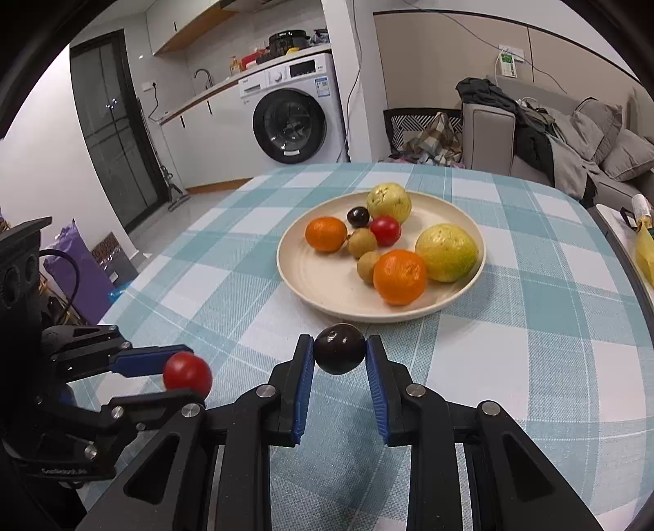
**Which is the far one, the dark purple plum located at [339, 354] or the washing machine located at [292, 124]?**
the washing machine

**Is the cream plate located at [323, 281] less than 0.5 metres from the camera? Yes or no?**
yes

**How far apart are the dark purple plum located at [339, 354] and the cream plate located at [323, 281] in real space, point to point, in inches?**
roughly 4.9 inches

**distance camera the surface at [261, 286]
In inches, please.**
roughly 9.8 inches

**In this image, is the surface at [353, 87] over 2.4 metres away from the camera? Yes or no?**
no

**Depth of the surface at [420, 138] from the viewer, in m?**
roughly 1.455 metres

